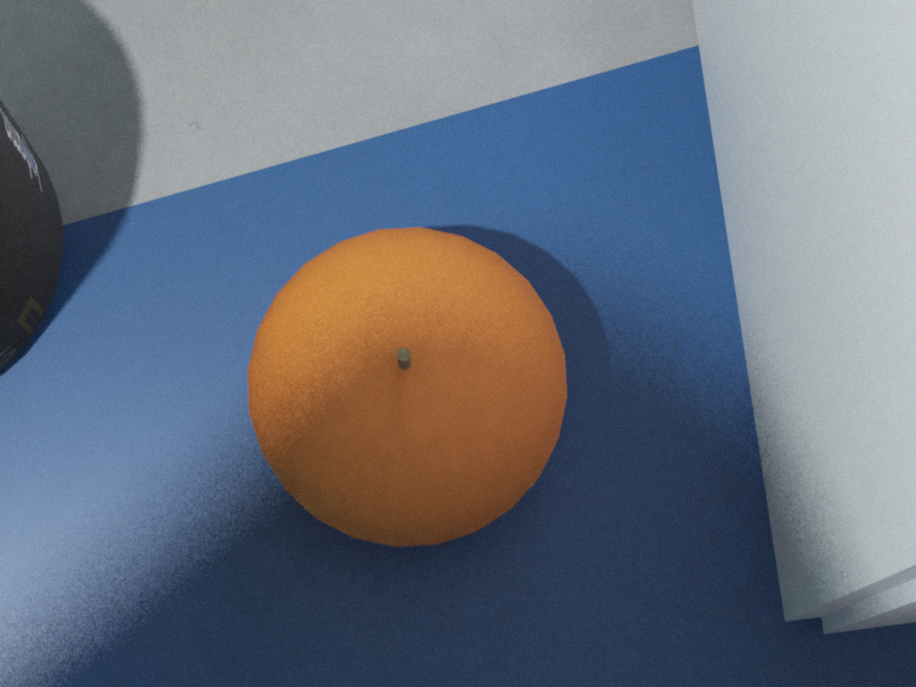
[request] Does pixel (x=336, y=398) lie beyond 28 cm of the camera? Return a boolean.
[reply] True
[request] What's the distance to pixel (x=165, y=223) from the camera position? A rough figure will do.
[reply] 52 cm.
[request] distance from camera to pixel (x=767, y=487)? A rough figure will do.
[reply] 51 cm.
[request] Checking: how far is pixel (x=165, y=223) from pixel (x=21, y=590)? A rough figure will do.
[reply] 8 cm.
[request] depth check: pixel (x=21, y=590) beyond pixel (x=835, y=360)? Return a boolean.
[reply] True
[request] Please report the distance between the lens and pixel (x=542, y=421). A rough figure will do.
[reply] 47 cm.
